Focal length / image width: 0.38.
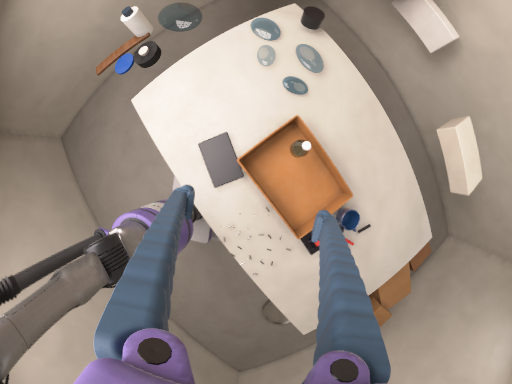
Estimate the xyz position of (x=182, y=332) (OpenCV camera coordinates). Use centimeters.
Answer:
(-91.6, 175.1, 185.6)

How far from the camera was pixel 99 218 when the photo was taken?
1715 millimetres

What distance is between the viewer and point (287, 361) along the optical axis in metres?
1.871

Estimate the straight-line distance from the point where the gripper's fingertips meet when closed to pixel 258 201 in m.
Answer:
0.661

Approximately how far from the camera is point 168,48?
149.4 centimetres

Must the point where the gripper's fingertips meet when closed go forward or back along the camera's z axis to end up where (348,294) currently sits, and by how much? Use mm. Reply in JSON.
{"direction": "back", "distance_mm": 218}

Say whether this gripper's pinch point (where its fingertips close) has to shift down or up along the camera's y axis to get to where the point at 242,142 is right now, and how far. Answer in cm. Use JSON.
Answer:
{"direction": "up", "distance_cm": 27.3}

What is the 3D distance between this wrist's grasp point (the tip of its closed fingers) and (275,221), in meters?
0.691

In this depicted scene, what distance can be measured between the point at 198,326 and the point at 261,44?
2740 millimetres

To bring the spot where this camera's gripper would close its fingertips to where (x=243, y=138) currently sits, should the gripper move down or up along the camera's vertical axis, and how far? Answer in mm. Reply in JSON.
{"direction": "up", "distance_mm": 293}

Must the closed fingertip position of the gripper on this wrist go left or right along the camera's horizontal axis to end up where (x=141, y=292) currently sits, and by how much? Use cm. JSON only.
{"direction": "left", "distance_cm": 4.2}

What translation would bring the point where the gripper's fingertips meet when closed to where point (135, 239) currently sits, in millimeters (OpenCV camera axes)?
(-418, 134, 272)

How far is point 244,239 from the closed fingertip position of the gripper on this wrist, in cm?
72.0

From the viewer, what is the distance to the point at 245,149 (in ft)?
3.052

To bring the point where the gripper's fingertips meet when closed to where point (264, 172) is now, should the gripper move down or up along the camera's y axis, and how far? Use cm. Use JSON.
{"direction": "up", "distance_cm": 12.6}

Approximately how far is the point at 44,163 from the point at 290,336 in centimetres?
356.8

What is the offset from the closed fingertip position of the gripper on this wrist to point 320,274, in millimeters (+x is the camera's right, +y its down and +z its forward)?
(59, 41, -147)

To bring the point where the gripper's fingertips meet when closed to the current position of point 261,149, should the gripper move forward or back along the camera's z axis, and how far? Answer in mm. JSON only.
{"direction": "forward", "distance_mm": 621}

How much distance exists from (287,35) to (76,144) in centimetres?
251.5

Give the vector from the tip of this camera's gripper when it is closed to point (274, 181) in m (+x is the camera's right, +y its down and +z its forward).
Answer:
(0.093, -0.083, 0.641)
